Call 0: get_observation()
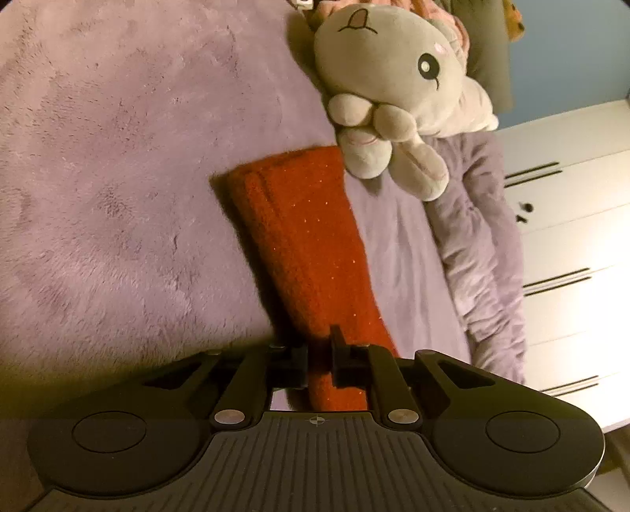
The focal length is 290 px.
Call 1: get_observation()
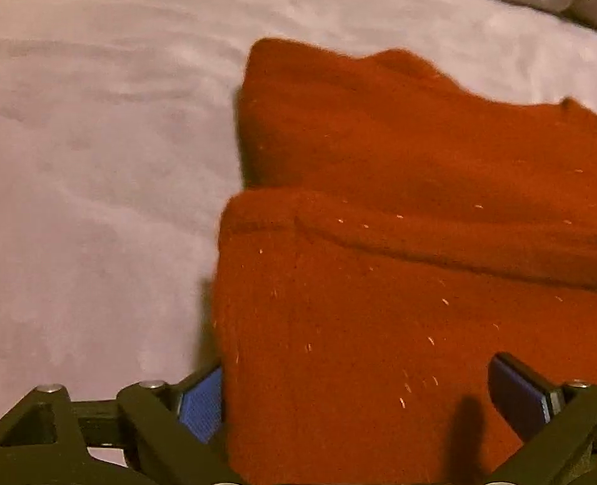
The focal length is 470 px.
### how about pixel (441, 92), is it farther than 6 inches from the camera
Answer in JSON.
{"result": true}

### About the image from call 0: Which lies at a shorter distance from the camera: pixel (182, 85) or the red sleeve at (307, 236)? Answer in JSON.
{"result": "pixel (182, 85)"}

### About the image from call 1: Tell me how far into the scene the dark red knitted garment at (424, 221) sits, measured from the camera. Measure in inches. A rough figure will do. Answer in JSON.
{"result_in": 8}

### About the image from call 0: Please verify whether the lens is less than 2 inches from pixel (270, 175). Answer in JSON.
{"result": false}

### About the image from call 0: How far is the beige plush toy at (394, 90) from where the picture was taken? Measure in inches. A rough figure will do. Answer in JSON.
{"result_in": 8}

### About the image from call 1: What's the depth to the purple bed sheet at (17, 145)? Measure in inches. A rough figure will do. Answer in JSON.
{"result_in": 10}

